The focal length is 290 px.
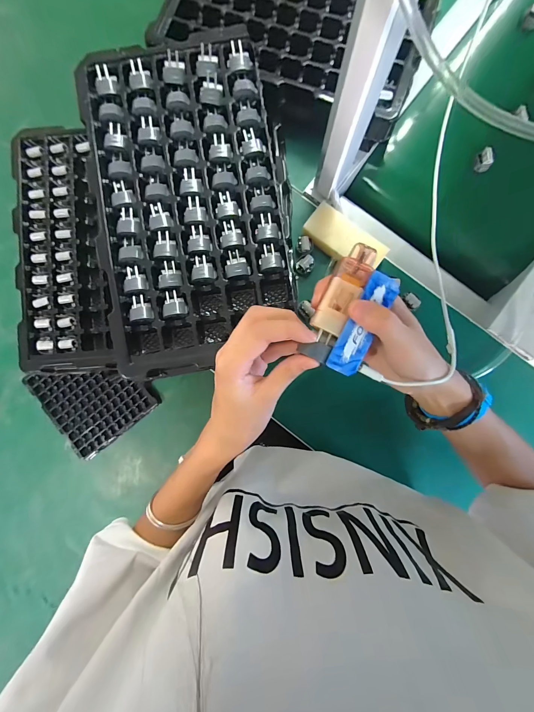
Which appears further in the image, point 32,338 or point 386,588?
point 32,338

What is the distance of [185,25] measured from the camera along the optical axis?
40.1 centimetres

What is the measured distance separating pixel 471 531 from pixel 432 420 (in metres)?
0.105

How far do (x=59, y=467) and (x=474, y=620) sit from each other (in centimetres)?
141.3

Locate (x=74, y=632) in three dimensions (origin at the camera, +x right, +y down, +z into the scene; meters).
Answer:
(-0.132, 0.190, 0.202)

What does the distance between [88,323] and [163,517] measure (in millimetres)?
293

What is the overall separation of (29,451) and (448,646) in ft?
4.752

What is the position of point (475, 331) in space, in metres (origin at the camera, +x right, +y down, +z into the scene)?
(0.317, -0.038, 0.447)

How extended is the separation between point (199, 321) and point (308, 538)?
0.754ft

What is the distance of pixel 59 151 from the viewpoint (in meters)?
0.437

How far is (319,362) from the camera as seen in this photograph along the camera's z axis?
0.724ft

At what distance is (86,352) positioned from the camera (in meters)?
0.432

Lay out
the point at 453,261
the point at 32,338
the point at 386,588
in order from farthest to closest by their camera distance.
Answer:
1. the point at 453,261
2. the point at 32,338
3. the point at 386,588

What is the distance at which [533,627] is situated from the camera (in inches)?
7.49

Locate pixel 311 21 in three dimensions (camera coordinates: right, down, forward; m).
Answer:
(0.062, -0.463, 0.405)

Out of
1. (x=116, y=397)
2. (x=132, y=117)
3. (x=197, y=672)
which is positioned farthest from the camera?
(x=116, y=397)

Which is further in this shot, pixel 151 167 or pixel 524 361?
pixel 524 361

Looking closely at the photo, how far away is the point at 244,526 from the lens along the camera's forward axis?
0.245 metres

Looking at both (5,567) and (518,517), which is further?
(5,567)

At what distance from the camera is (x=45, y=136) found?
0.429 metres

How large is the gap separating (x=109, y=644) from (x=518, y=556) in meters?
0.310

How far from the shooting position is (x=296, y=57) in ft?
1.295

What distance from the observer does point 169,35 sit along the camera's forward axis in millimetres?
398
